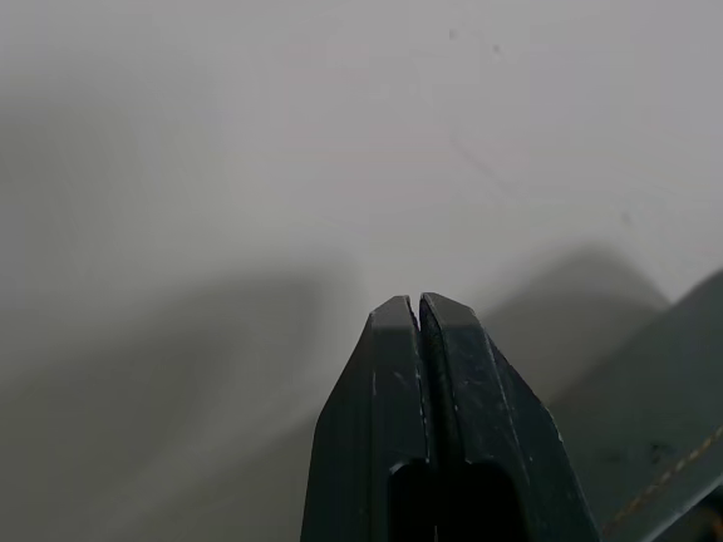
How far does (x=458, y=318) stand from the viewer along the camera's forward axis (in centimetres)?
8.0

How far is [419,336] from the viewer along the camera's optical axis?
80mm

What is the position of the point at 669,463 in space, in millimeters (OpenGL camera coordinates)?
(50, -32, -79)

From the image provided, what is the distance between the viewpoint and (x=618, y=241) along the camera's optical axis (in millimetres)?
169

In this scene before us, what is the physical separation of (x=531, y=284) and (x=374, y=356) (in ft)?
0.331

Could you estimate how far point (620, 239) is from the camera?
0.169m

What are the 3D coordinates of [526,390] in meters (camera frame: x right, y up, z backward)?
(0.023, -0.017, -0.069)

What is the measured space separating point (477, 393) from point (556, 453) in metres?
0.012

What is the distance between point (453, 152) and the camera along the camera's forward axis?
6.56 inches

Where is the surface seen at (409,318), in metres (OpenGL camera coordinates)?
(0.008, -0.008, -0.082)

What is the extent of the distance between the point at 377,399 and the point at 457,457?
0.041 feet

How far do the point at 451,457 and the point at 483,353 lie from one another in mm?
17

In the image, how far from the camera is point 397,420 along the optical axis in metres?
0.062

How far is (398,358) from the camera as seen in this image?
0.071 m

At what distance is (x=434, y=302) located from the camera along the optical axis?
0.086m

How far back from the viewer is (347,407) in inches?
2.66
